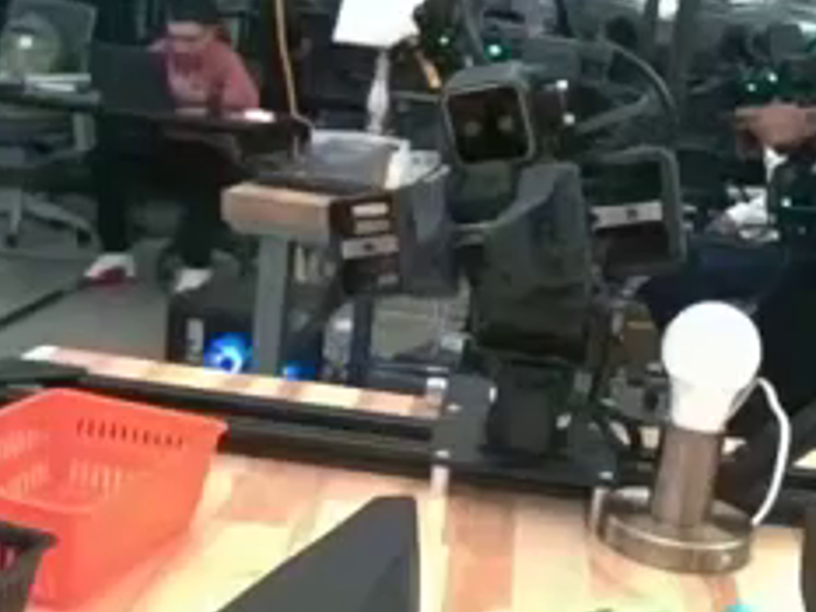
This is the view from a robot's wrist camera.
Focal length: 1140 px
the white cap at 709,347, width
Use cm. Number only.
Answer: 5.4
